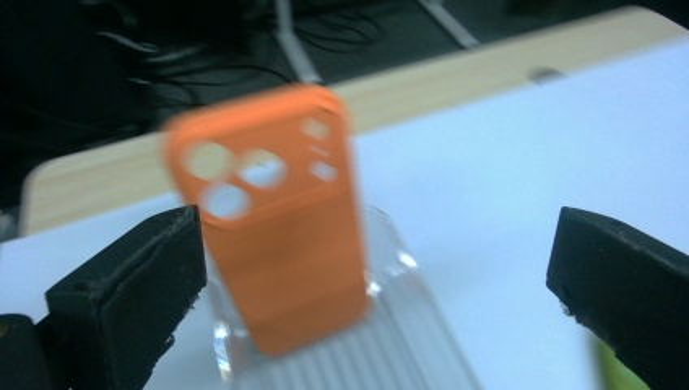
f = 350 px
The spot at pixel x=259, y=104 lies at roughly 13.1 cm from the camera.
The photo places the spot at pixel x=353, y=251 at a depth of 18.7 cm.
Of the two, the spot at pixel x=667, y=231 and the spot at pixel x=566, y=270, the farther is the spot at pixel x=667, y=231.
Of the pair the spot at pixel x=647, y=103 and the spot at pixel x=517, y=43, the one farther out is the spot at pixel x=517, y=43.
